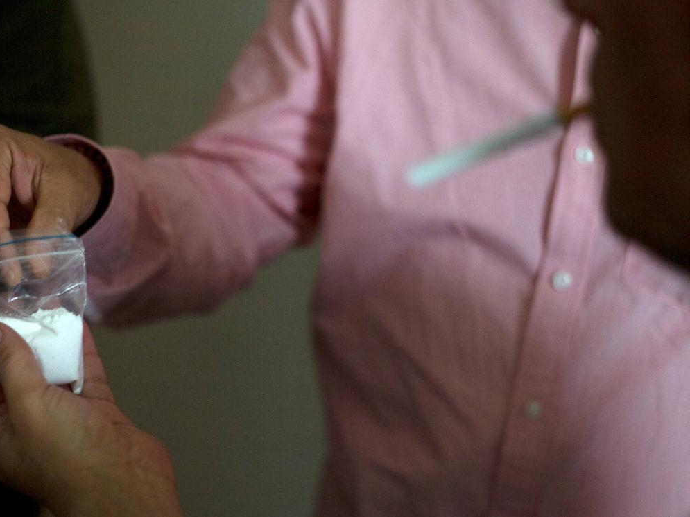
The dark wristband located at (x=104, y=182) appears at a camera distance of 56.3 cm.
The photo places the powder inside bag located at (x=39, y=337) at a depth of 45.0 cm.
